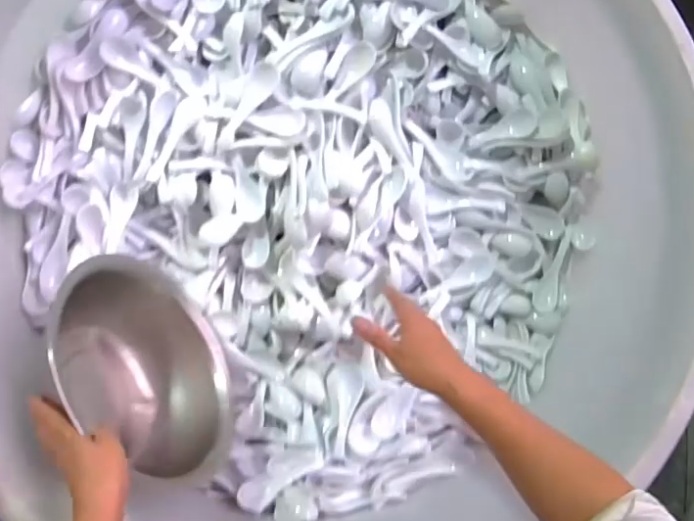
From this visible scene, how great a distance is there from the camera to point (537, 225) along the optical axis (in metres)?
0.773

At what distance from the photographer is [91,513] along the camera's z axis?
15.82 inches

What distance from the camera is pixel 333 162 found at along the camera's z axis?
0.701 meters

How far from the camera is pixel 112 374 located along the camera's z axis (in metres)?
0.639

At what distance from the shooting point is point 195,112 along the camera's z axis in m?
0.700

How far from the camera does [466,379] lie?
506 millimetres

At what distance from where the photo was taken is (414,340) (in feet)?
1.823

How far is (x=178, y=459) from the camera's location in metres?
0.618

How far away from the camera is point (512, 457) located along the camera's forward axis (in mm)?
465
